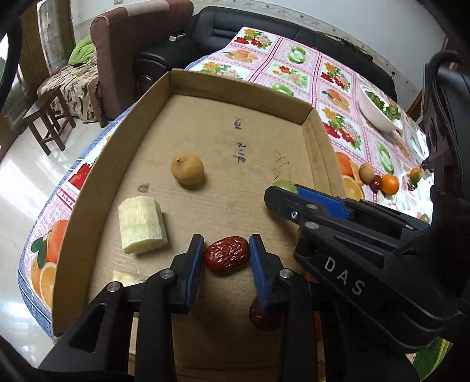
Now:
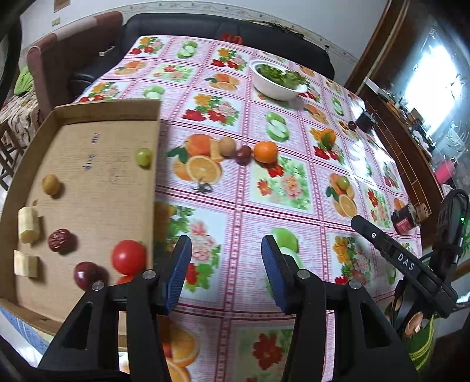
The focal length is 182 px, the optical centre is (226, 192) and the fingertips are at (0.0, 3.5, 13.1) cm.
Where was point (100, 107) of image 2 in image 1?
[238, 87]
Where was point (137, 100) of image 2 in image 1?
[283, 94]
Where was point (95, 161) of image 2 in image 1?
[247, 153]
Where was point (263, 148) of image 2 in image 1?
[390, 180]
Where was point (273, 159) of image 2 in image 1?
[394, 192]
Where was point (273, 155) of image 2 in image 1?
[396, 189]
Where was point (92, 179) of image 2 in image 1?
[250, 175]
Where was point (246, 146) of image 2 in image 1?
[377, 175]
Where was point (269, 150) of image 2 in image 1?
[394, 184]
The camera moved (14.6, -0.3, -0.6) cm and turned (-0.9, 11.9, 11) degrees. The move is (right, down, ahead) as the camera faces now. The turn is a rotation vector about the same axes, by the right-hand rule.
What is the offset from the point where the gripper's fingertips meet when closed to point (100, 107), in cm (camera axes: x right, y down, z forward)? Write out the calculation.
Match in image 1: (238, 87)
Lens distortion: too large to triangulate
Depth ≈ 20.8 cm
Right of the camera ≈ -19.5 cm
Down from the camera ≈ -13.2 cm
Offset = (right, down, depth) − fingertips = (-19.5, -13.2, 20.8) − (0.0, 3.5, 13.1) = (-19.5, -16.7, 7.7) cm
Would closing now pinch that exact spot? no
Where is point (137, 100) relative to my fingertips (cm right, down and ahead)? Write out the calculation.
Match in image 1: (283, 94)
Lens distortion: too large to triangulate
Depth ≈ 22.0 cm
Right of the camera ≈ -13.2 cm
Down from the camera ≈ -13.8 cm
Offset = (right, down, depth) − fingertips = (-13.2, -13.8, 22.0) − (0.0, 3.5, 13.1) = (-13.2, -17.3, 8.9) cm
Would closing now pinch that exact spot? no
